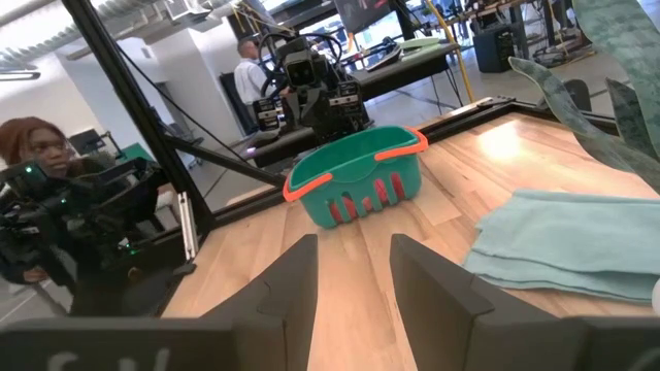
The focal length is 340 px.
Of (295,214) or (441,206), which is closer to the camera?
(441,206)

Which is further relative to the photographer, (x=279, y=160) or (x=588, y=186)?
(x=279, y=160)

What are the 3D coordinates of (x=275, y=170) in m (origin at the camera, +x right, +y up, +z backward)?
(-0.171, 0.057, -1.119)

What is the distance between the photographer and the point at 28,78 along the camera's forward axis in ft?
12.690

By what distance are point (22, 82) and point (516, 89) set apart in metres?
5.463

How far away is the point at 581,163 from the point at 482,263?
0.778 feet

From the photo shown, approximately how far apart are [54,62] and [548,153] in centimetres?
516.8

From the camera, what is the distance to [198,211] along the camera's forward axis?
0.743 metres

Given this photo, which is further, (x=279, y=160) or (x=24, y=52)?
(x=24, y=52)

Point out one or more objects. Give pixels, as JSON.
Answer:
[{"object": "person", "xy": [31, 155]}]

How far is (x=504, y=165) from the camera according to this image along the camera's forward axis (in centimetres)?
51.9

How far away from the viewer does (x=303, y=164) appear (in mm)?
611

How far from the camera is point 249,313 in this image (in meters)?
0.058

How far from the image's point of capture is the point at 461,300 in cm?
6.4

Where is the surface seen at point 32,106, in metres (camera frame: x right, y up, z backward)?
(-3.501, 0.963, -3.930)

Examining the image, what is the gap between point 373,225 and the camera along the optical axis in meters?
0.511

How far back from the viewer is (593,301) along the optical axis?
0.265 meters

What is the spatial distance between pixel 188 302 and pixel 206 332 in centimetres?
54.3
